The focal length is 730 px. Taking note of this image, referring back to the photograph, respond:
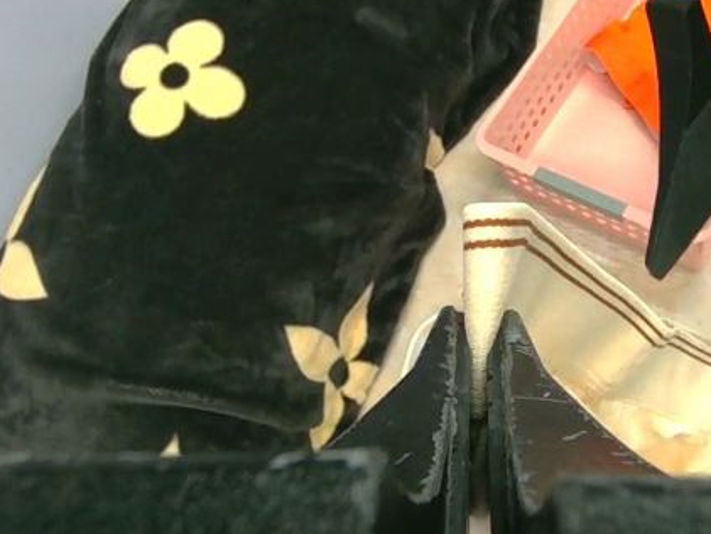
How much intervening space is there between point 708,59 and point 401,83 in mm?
349

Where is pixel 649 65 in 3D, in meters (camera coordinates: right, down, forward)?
(0.266, -0.184, 0.622)

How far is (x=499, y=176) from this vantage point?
0.669 meters

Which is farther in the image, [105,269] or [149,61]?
[149,61]

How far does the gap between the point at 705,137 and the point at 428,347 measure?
0.224m

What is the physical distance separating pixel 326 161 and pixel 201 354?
0.167 m

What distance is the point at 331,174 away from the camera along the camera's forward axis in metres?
0.558

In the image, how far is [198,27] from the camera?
0.588 meters

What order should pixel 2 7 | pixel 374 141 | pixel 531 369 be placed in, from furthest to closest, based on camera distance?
pixel 2 7 → pixel 374 141 → pixel 531 369

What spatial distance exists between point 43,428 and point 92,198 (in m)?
0.157

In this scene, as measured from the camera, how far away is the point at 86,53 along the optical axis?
72.1 cm

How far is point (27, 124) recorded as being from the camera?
27.45 inches

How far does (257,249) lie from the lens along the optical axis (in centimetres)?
52.3

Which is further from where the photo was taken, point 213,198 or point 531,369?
point 213,198

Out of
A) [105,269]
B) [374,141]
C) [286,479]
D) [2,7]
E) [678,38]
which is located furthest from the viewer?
[2,7]

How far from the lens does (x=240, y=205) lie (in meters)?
0.529

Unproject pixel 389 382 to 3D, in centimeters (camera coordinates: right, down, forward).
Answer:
(3.1, 9.7, 62.6)

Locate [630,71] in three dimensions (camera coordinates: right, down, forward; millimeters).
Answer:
(249, -177, 625)

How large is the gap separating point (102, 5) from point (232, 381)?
1.368 ft

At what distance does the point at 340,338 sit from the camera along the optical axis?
582mm

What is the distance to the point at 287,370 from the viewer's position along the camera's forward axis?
531mm

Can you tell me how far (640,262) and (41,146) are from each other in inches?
21.39

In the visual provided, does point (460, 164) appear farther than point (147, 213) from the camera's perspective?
Yes
